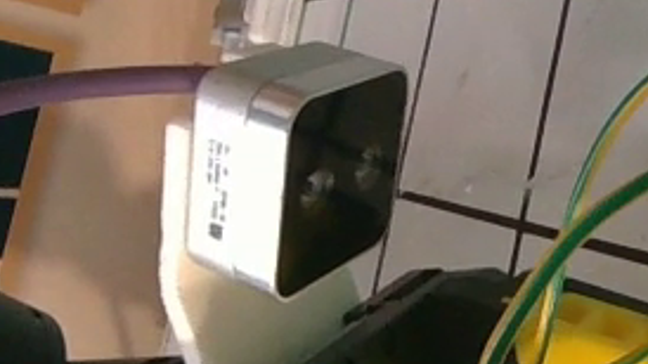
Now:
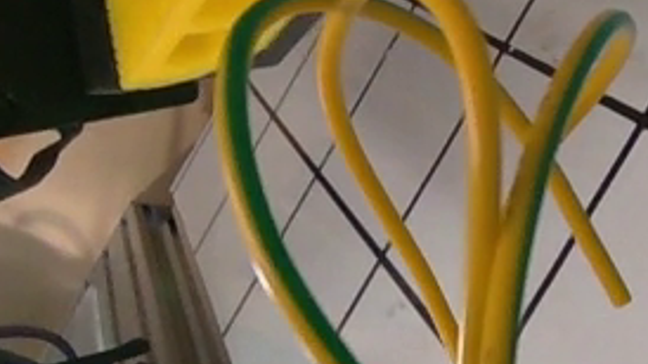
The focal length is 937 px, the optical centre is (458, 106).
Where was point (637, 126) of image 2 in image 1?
[517, 232]
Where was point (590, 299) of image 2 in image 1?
out of view
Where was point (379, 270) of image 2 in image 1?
out of view
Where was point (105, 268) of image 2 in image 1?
out of view
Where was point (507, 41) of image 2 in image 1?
[396, 185]
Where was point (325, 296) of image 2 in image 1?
out of view
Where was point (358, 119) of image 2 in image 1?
hidden
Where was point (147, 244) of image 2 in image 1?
out of view
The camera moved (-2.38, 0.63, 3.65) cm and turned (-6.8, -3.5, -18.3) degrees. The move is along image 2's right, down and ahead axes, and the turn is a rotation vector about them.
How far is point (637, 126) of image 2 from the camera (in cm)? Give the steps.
In image 1: (517, 232)
Lens distortion: small
With the camera's turn undone = (517, 232) rotated by (6.8, 3.5, 18.3) degrees = (548, 143)
Parallax in x = 548 - 637 = -89 px
Pixels from centre = 548 - 458 = 90 px
Depth = (focal length * move right - pixels from centre * move ahead) / parallax = (937 * (-2.38) - 90 * 3.65) / (-89) = (-2230.06 - 328.5) / (-89) = -2558.56 / (-89) = 28.7 cm
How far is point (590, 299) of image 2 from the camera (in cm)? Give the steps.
In image 1: out of view, so can't triangulate
Depth ~ 27.9 cm
